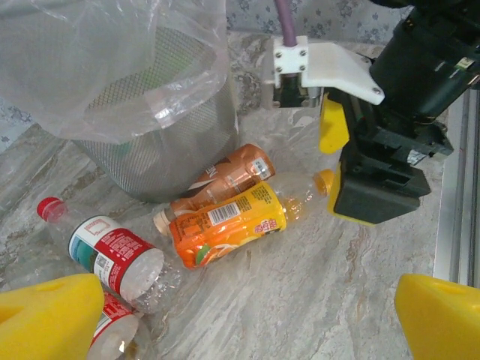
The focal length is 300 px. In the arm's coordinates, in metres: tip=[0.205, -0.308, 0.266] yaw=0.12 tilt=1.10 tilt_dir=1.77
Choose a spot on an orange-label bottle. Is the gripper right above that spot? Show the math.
Orange-label bottle: at (226, 222)
Going straight down, the gripper lands: below the picture
Gap right in the picture: about -0.052 m
Gap up in the picture: about 0.128 m
Picture right, in the arm's axes = (cos(yaw), sin(yaw)) = (cos(0.12), sin(0.12)) = (0.993, 0.120)
Picture up, in the arm's axes = (-sin(yaw), cos(yaw)) = (-0.120, 0.993)
Move = gap right * picture right + gap up * picture up = -0.052 * (0.993, 0.120) + 0.128 * (-0.120, 0.993) = (-0.067, 0.121) m
Target = tip + move = (0.205, -0.308) + (-0.067, 0.121) = (0.138, -0.187) m
Length of the move = sqrt((-0.067)^2 + 0.121^2) = 0.138 m
Lined up (within 0.02 m)? 0.138 >= 0.02, so no
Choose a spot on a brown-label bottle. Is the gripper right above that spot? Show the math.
Brown-label bottle: at (229, 175)
Going straight down, the gripper lands: below the picture
Gap right in the picture: about -0.051 m
Gap up in the picture: about 0.193 m
Picture right, in the arm's axes = (cos(yaw), sin(yaw)) = (cos(0.12), sin(0.12)) = (0.993, 0.120)
Picture up, in the arm's axes = (-sin(yaw), cos(yaw)) = (-0.120, 0.993)
Move = gap right * picture right + gap up * picture up = -0.051 * (0.993, 0.120) + 0.193 * (-0.120, 0.993) = (-0.074, 0.186) m
Target = tip + move = (0.205, -0.308) + (-0.074, 0.186) = (0.131, -0.122) m
Length of the move = sqrt((-0.074)^2 + 0.186^2) = 0.200 m
Lined up (within 0.02 m)? 0.200 >= 0.02, so no
